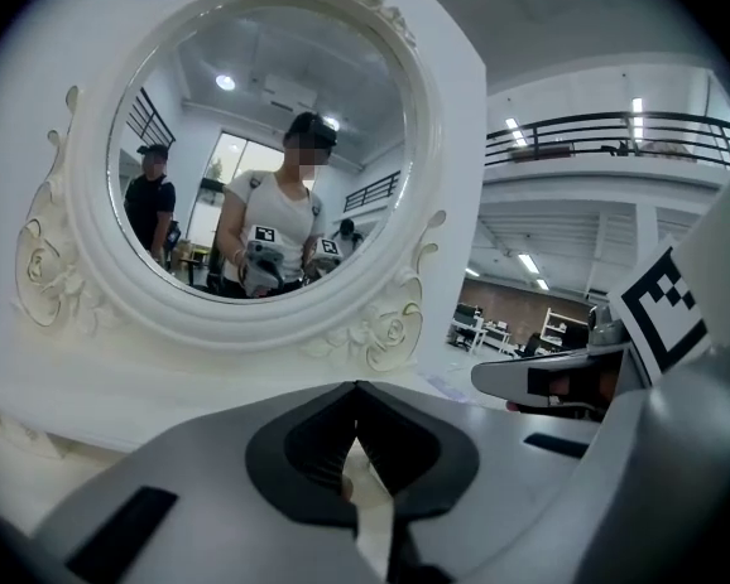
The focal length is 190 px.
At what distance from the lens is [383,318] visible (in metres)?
0.255

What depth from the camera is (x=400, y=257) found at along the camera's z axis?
0.902 ft

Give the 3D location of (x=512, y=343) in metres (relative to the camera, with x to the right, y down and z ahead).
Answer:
(3.765, 1.339, 4.175)

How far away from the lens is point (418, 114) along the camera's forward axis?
0.812ft

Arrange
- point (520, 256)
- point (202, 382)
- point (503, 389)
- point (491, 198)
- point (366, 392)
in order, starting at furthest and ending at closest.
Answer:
point (520, 256)
point (491, 198)
point (202, 382)
point (503, 389)
point (366, 392)

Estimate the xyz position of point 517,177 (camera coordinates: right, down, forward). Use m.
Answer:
(1.810, -1.335, 1.713)

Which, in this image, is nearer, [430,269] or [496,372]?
[496,372]

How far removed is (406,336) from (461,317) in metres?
5.233

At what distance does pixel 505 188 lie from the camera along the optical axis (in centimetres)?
189.6

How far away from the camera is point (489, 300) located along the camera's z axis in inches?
183.15

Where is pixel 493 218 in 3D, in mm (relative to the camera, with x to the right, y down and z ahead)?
(2020, -1133, 2586)

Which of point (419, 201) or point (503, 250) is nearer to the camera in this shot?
point (419, 201)

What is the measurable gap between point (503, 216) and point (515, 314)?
3.057 m

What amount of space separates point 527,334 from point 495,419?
5.665 m

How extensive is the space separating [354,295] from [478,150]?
426mm

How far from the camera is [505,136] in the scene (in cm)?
199.8

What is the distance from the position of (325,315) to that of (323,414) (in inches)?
6.19

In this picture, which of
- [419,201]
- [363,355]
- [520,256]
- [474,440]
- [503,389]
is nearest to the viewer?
[474,440]

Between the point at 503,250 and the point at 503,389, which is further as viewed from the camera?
the point at 503,250

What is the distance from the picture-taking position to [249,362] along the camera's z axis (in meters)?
0.189

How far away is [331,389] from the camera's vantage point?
0.320 ft

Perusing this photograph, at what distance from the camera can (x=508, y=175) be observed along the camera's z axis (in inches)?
70.77

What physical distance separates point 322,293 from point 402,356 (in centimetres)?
16.3
